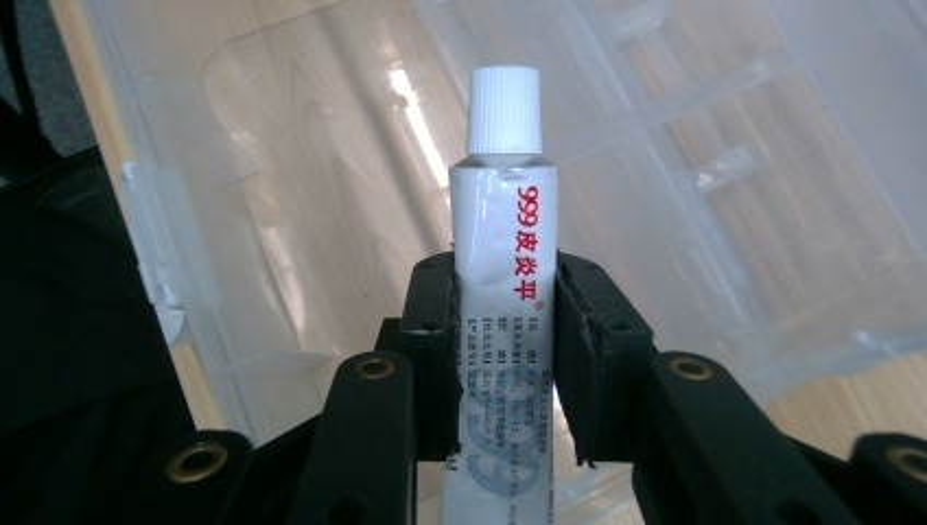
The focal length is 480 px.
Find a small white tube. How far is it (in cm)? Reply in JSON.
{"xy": [503, 180], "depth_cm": 9.1}
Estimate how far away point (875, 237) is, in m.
0.288
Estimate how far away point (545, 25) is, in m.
0.305
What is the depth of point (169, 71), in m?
0.289
